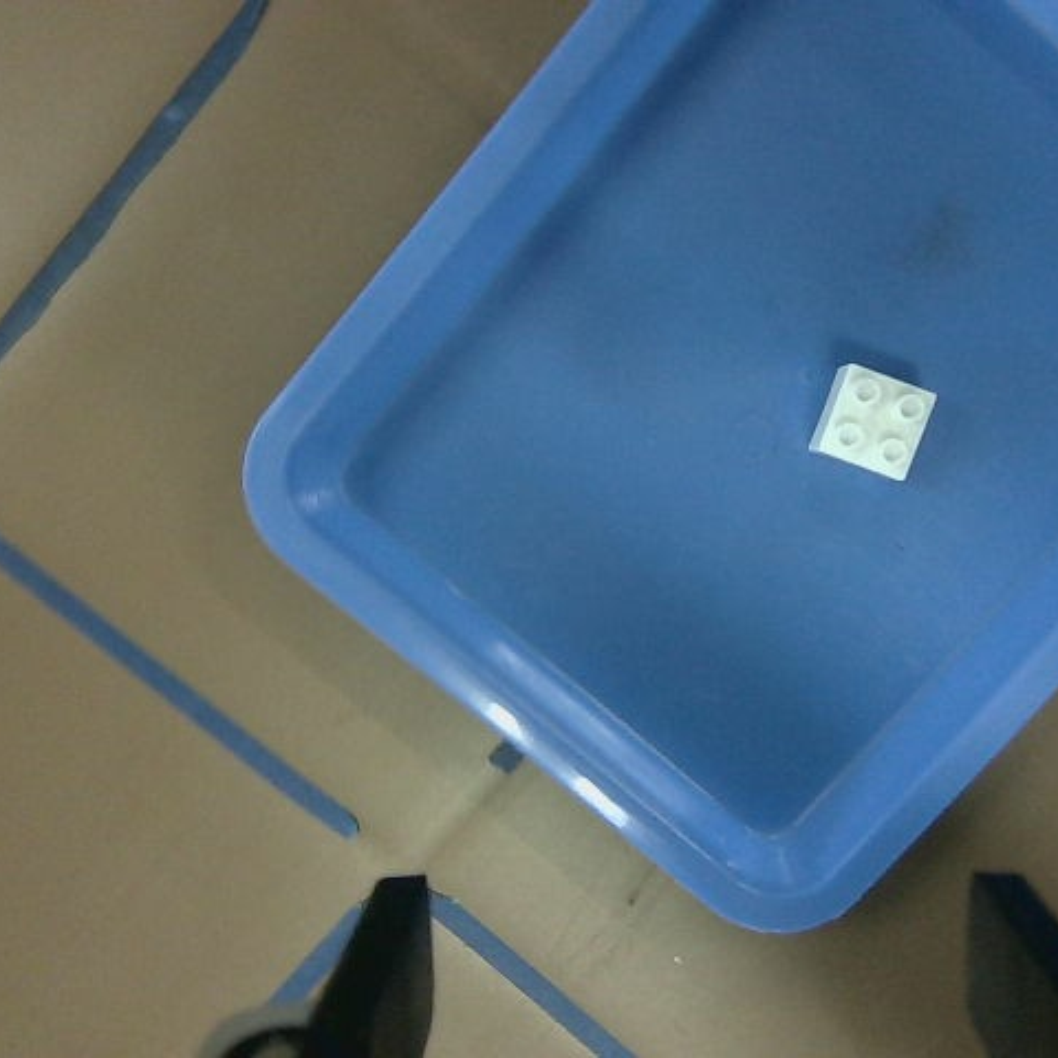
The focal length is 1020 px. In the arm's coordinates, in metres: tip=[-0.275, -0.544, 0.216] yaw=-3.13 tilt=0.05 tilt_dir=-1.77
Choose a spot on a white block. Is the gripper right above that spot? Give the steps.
White block: pixel (873, 419)
Spot straight below the gripper: (659, 651)
Offset right in the picture ≈ 0.074 m
Offset up in the picture ≈ 0.083 m
Picture right, in the arm's axes = (cos(yaw), sin(yaw)) = (cos(-3.13), sin(-3.13)) = (-1.000, -0.012)
Picture up, in the arm's axes = (-sin(yaw), cos(yaw)) = (0.012, -1.000)
Move = offset right * picture right + offset up * picture up = 0.074 * (-1.000, -0.012) + 0.083 * (0.012, -1.000) = (-0.073, -0.084) m
Target = tip + move = (-0.275, -0.544) + (-0.073, -0.084) = (-0.348, -0.628) m
Distance to move = sqrt((-0.073)^2 + (-0.084)^2) = 0.111 m
Lined up (within 0.02 m)? 0.111 >= 0.02, so no
